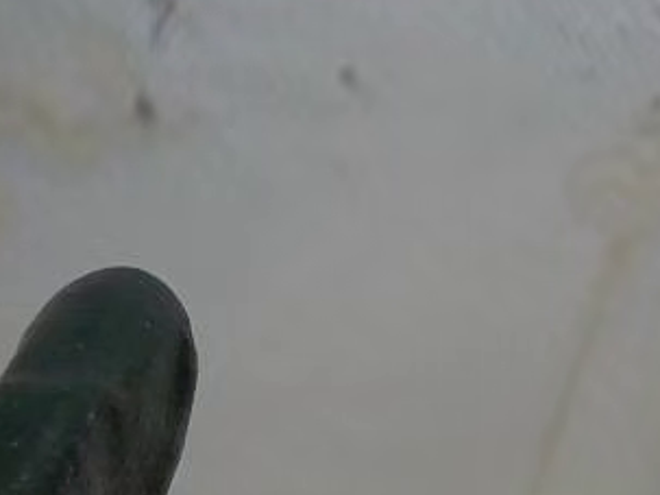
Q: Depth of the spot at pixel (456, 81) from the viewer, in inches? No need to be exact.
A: 9 inches
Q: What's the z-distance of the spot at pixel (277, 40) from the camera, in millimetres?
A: 214 millimetres
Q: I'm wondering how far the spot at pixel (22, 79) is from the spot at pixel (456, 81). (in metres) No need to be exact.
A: 0.11 metres
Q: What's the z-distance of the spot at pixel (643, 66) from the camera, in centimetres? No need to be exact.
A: 26 centimetres
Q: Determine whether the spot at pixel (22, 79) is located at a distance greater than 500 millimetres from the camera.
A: no
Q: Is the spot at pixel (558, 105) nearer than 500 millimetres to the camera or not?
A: yes
